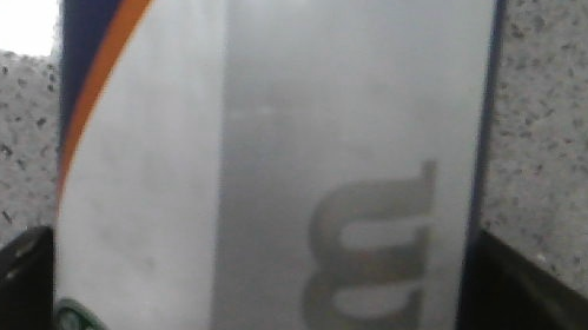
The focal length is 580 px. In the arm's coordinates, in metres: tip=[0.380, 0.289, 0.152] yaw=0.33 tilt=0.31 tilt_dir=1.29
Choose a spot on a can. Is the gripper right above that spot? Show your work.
Can: at (279, 1)
Going straight down, the gripper lands at: (265, 268)
Offset right in the image ≈ -0.005 m (measured parallel to the ground, though from here the point appears right of the landing spot)
Offset up in the image ≈ 0.049 m
Image right, in the arm's axes = (cos(yaw), sin(yaw)) = (cos(0.33), sin(0.33)) = (0.946, 0.324)
Image up, in the arm's axes = (-sin(yaw), cos(yaw)) = (-0.324, 0.946)
Move = offset right · image right + offset up · image up = -0.005 · (0.946, 0.324) + 0.049 · (-0.324, 0.946) = (-0.021, 0.045) m
New position = tip + move = (0.380, 0.289) + (-0.021, 0.045) = (0.359, 0.334) m
Distance to move = √((-0.021)² + 0.045²) = 0.050 m
Lined up (within 0.02 m)? 0.050 ≥ 0.02, so no
